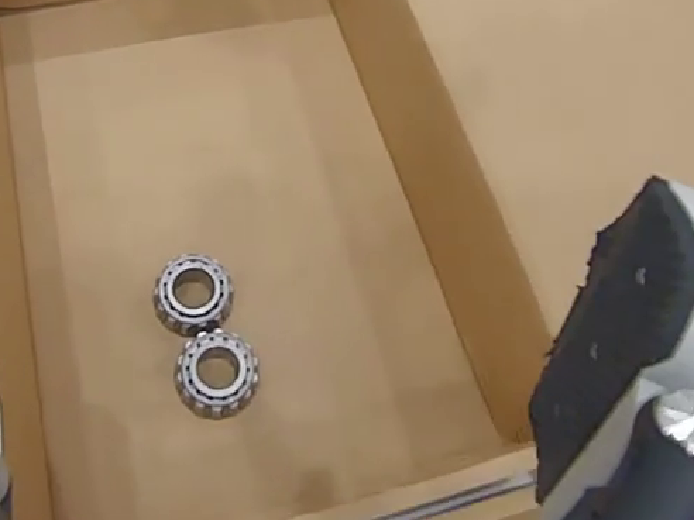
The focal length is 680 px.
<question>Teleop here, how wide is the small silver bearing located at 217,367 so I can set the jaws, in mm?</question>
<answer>About 36 mm.</answer>
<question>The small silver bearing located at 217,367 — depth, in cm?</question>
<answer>About 30.8 cm.</answer>
